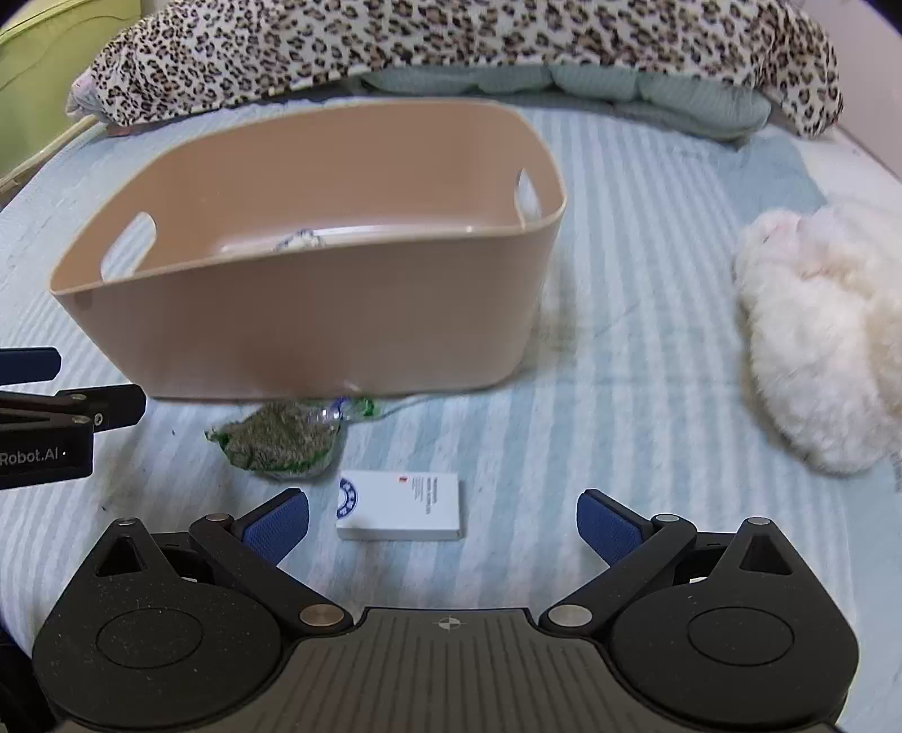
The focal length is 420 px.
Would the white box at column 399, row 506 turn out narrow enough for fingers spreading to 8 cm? Yes.
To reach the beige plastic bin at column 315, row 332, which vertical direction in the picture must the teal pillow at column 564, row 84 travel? Down.
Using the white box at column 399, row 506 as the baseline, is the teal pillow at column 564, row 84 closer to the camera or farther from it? Farther.
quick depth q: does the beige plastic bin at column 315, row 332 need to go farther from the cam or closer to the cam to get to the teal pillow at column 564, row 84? Farther.
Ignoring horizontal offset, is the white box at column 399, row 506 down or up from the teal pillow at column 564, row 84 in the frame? Down.
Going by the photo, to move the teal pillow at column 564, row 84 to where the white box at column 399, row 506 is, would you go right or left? Left.
